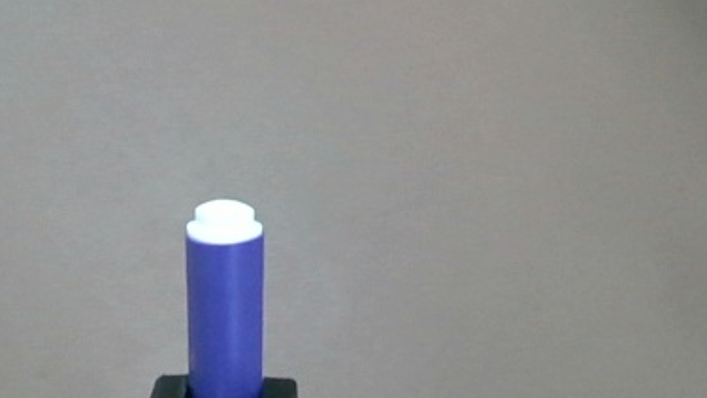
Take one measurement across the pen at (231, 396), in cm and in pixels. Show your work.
Physical span ≈ 1.4 cm
Edges: (193, 396), (261, 396)
Span in pixels = 261 - 193 = 68 px
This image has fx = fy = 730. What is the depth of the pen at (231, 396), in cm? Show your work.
Depth = focal length · physical span / span in pixels = 730 · 1.4 / 68 = 15.0 cm
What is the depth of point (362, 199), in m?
0.38
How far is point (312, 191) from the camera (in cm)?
37.4
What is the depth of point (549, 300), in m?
0.37
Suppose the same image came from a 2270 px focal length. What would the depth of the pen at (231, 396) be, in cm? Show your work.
Depth = focal length · physical span / span in pixels = 2270 · 1.4 / 68 = 46.7 cm
